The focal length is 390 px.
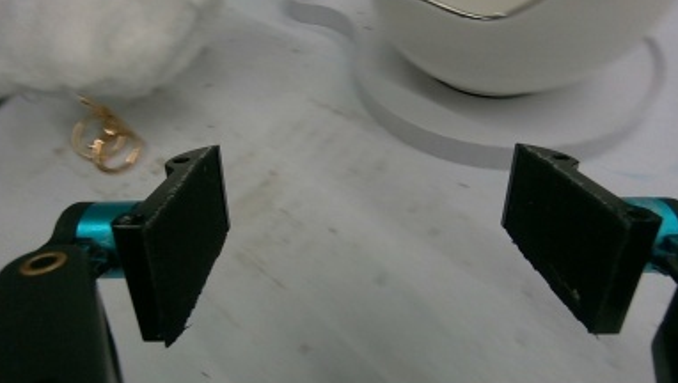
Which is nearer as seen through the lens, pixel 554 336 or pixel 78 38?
pixel 554 336

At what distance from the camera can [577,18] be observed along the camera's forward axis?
0.448 feet

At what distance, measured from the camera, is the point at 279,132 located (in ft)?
0.718

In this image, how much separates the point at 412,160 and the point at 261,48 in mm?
150

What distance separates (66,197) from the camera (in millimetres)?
205

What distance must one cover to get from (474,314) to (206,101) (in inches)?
7.71

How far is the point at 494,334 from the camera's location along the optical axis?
14.0cm

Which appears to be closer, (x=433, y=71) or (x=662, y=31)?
(x=433, y=71)

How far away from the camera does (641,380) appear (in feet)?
0.417

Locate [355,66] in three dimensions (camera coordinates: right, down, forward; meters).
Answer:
(0.010, -0.075, 0.230)

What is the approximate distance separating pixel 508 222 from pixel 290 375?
9.2 centimetres

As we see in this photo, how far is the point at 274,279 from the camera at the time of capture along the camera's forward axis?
0.163m

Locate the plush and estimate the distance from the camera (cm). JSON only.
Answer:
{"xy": [84, 31], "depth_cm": 18.0}

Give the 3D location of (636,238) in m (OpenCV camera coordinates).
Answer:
(0.055, 0.009, 0.072)

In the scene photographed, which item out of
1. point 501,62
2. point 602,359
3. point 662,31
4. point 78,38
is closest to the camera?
point 602,359

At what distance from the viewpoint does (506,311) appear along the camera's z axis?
14.5 cm

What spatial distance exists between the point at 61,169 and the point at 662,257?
267mm

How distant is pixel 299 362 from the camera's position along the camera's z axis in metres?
0.141

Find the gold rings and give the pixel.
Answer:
[105,140]
